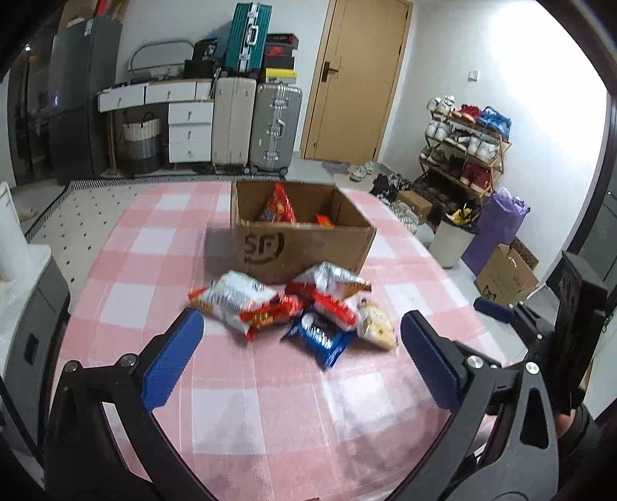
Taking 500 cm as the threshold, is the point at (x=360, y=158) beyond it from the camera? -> No.
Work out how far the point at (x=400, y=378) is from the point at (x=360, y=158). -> 344.6 cm.
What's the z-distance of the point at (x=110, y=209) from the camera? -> 144.2 cm.
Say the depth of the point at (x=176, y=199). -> 68.1 cm.
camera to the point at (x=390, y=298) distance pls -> 50.7 cm.
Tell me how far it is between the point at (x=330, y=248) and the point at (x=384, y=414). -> 30.5 cm.
